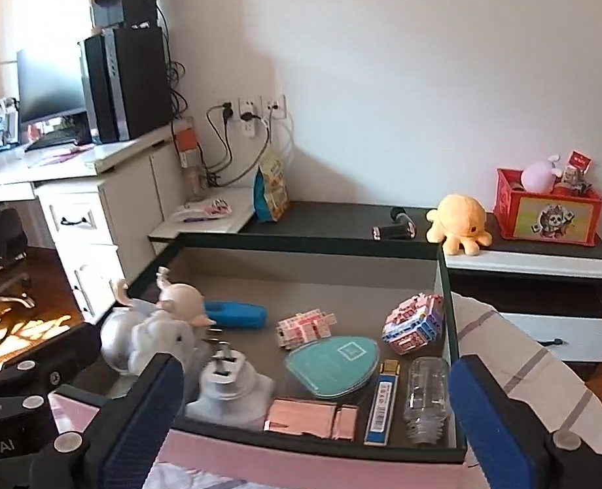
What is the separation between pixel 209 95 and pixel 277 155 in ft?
1.12

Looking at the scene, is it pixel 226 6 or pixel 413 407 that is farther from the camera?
pixel 226 6

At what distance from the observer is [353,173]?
1.38 metres

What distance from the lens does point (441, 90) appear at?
1.18m

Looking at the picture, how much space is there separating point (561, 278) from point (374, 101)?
800 millimetres

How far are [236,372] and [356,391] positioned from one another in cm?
8.6

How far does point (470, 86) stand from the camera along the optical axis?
3.755ft

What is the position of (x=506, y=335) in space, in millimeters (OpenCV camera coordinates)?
(187, 82, 327)

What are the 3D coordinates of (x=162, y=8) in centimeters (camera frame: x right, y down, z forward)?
(-52.4, -88.8, 126.3)

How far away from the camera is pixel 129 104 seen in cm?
113.9

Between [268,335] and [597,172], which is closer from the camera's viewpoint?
[268,335]

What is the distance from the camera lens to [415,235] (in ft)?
3.77

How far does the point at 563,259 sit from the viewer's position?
99.6 centimetres

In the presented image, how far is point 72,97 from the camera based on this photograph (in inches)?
52.92

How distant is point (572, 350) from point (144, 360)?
49.42 inches

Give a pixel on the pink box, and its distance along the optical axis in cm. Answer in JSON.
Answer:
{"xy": [322, 468], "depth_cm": 20.1}

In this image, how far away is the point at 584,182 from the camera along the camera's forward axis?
1090 mm
